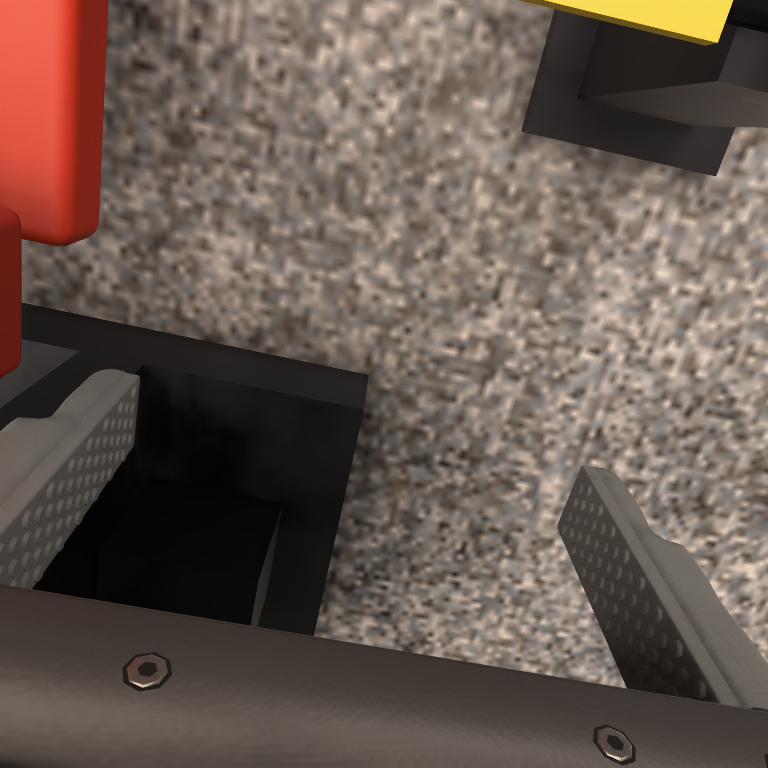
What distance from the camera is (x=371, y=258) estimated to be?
217mm

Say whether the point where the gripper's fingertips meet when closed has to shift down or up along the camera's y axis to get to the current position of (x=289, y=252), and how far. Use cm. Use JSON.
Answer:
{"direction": "up", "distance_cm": 6.2}

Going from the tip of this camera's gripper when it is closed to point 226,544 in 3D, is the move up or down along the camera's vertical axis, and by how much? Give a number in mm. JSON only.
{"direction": "down", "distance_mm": 30}

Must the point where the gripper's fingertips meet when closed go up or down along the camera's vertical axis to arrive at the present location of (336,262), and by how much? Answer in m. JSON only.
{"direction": "up", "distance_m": 0.059}

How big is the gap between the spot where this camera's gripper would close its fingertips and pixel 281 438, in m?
0.05

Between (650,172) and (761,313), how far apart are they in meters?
0.06

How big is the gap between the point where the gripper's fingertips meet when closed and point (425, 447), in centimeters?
8.3

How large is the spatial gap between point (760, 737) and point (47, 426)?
0.12m

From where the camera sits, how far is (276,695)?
66mm

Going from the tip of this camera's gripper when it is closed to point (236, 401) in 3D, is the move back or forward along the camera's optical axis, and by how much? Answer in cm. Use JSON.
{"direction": "forward", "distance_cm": 4.2}

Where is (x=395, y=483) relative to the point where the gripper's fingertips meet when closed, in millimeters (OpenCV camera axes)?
(10, 20, 86)

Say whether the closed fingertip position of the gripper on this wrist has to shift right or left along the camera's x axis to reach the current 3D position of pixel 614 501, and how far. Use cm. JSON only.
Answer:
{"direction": "right", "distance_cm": 6.0}

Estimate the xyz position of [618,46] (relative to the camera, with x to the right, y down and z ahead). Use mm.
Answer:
(58, -84, 160)

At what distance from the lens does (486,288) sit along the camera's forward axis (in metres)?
0.22

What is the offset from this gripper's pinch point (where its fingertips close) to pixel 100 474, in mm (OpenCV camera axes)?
(-54, 1, -27)

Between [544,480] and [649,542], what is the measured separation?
0.11 meters

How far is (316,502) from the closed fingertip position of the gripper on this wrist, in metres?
0.06

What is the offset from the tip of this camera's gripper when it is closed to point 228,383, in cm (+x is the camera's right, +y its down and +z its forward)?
(-4.3, -1.8, 4.0)

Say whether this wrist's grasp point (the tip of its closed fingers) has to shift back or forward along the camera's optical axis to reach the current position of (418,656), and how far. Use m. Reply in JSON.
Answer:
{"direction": "back", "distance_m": 0.088}

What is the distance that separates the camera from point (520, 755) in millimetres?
67
